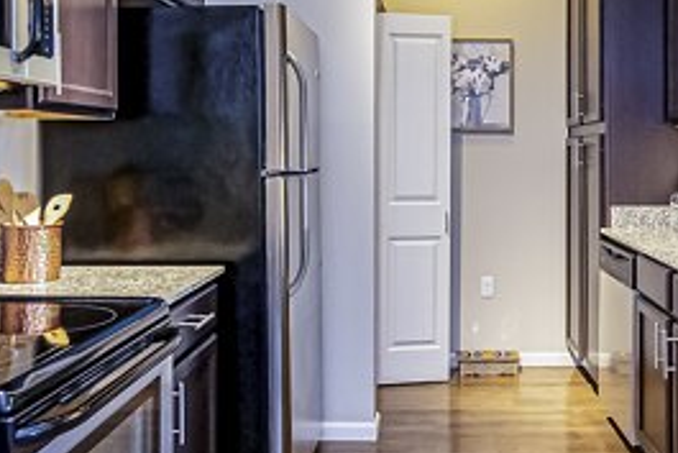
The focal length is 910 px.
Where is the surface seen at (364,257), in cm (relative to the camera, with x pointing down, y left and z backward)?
(13, -12, -398)

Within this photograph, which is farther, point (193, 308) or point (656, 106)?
point (656, 106)

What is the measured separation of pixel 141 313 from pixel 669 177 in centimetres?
296

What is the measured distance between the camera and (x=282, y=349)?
10.1 feet

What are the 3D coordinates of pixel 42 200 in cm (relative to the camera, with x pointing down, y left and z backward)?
(-9, 98, -307)

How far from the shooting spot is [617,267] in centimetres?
389

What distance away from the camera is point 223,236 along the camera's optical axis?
3.01 meters

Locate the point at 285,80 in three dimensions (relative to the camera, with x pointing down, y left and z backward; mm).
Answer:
(-496, 179, -3054)

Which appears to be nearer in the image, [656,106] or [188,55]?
[188,55]

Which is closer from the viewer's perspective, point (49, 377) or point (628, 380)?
point (49, 377)

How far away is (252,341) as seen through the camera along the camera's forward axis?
3.06 metres

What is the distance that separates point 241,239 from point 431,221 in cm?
206

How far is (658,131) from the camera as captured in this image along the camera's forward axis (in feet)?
13.8

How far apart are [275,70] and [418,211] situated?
2066 millimetres

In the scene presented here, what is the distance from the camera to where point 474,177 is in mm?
5342

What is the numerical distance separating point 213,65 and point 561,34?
116 inches

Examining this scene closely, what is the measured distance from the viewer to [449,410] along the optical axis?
4470mm

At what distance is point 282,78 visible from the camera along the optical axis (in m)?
3.03

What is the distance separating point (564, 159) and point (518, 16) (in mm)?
896

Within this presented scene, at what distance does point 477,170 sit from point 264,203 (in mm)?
2600

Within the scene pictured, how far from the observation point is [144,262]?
304 cm

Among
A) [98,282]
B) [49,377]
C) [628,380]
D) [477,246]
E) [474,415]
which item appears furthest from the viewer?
[477,246]

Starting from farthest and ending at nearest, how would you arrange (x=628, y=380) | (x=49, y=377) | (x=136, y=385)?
(x=628, y=380) > (x=136, y=385) > (x=49, y=377)
